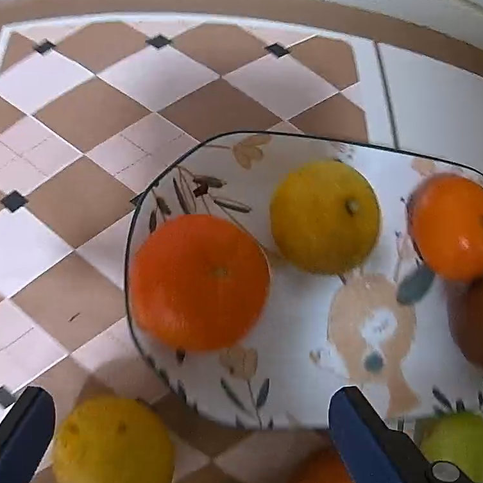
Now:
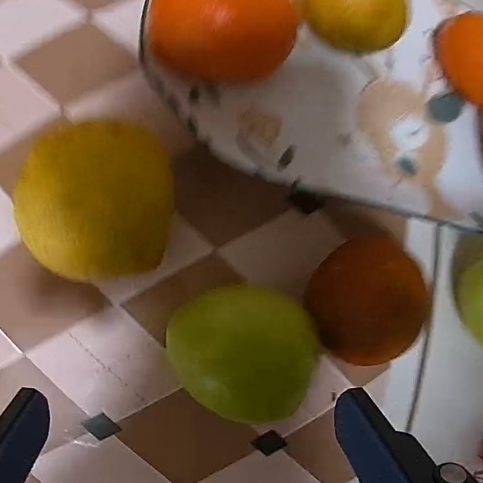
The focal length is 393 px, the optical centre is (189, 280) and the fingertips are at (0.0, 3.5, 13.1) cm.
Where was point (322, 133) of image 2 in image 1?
[294, 357]
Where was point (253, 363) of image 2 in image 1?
out of view
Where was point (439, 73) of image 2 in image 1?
[411, 250]
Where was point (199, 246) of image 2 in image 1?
[198, 458]
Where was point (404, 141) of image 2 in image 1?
[372, 337]
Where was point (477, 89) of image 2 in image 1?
[447, 269]
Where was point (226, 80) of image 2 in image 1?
[204, 349]
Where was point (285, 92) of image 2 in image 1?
[261, 323]
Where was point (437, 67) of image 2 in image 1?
[409, 244]
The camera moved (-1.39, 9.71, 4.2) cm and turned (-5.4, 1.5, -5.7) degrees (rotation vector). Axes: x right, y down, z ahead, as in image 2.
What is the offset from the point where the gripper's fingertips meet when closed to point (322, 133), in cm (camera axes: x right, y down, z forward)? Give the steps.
In image 1: (294, 357)
Lens distortion: too large to triangulate
Depth ≈ 17.1 cm
Right of the camera ≈ 6.3 cm
Down from the camera ≈ -7.1 cm
Offset = (right, down, depth) − fingertips = (6.3, -7.1, 17.1) − (0.0, 3.5, 13.1) = (6.3, -10.6, 4.0) cm
If I closed now, would that point be between the fingertips? no
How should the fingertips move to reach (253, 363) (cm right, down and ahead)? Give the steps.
In image 1: out of view, so can't triangulate
Depth ≈ 13.0 cm
Right of the camera = (x − centre x) × depth / focal length = (253 − 189) × 13.0 / 393 = 2.1 cm
Down from the camera = (y − centre y) × depth / focal length = (363 − 280) × 13.0 / 393 = 2.7 cm
Offset = (right, down, depth) − fingertips = (2.1, 2.7, 13.0) − (0.0, 3.5, 13.1) = (2.1, -0.8, -0.1) cm
If I closed now, would that point be between the fingertips? maybe
